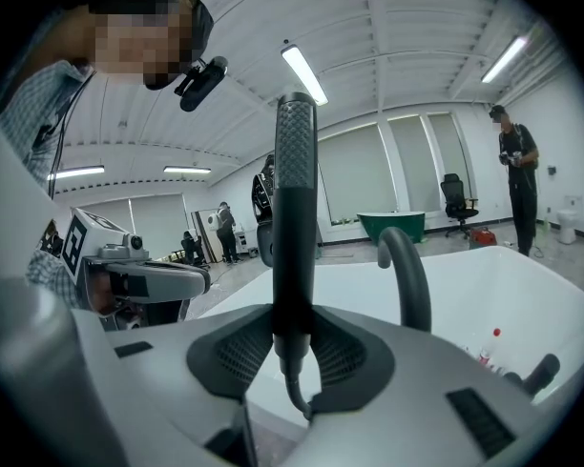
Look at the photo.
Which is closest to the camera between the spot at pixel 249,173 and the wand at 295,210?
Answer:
the wand at 295,210
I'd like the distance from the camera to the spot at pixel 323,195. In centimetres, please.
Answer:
around 334 cm
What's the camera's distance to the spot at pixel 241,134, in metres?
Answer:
around 2.69 m
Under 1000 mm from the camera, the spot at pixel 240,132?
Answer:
no
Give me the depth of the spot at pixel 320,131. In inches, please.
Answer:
around 117 in
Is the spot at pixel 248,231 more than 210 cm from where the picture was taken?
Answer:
yes
